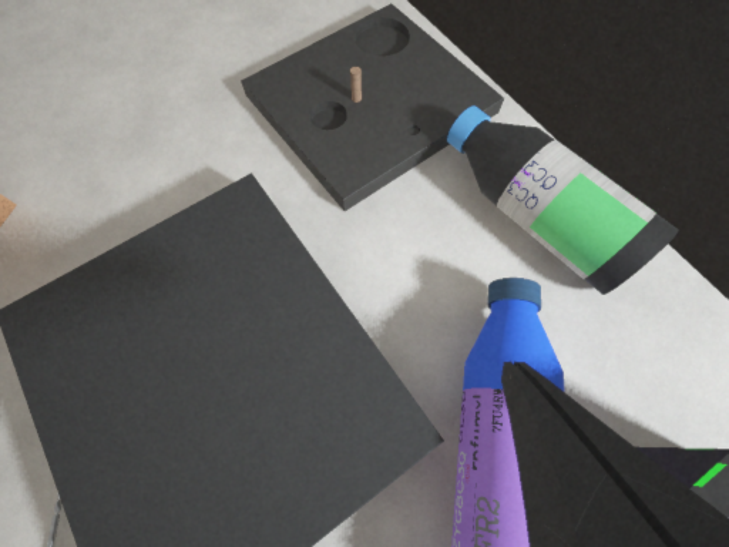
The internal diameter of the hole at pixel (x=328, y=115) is 2.9 centimetres.
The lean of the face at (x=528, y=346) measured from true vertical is 68 degrees.
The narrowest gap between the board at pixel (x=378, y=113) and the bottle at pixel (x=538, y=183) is 0.6 centimetres.
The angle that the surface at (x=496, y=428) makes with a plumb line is 57 degrees.
